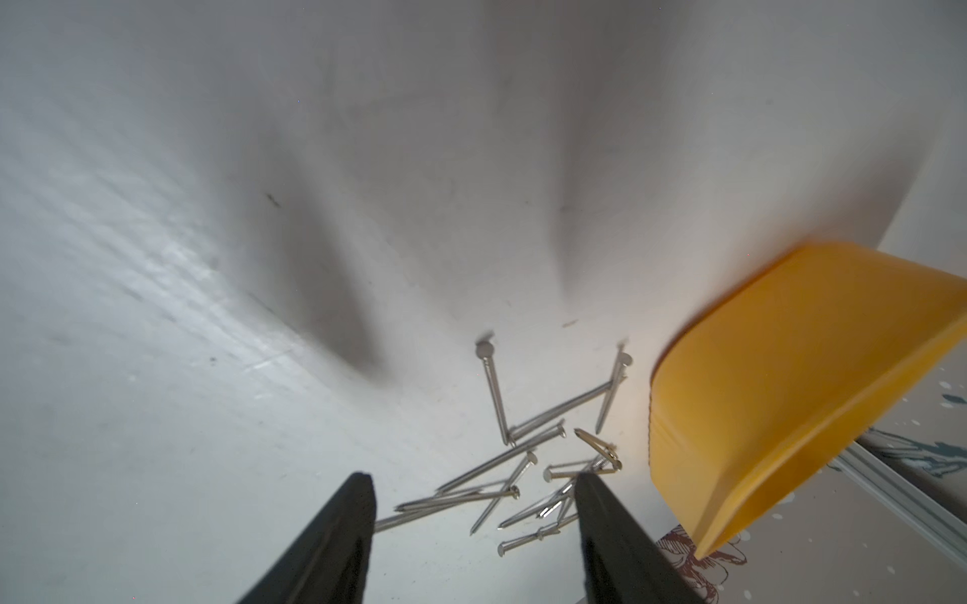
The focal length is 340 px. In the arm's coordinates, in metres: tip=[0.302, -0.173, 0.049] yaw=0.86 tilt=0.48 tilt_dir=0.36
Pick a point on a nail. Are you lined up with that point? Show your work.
Nail: pixel (529, 460)
Where the gripper would land: (432, 378)
Error right in the picture ≈ 0.046 m
Error up in the picture ≈ -0.087 m
Picture right, in the arm's axes = (cos(yaw), sin(yaw)) = (cos(0.86), sin(0.86)) = (0.652, 0.758)
Picture up, in the arm's axes = (-sin(yaw), cos(yaw)) = (-0.758, 0.652)
Move = error right * picture right + error up * picture up = 0.046 * (0.652, 0.758) + (-0.087) * (-0.758, 0.652) = (0.096, -0.022) m
Goal = tip + move = (0.302, -0.173) + (0.096, -0.022) = (0.398, -0.195) m
Distance to move = sqrt(0.096^2 + (-0.022)^2) = 0.098 m
Lined up (within 0.02 m)? 0.098 >= 0.02, so no
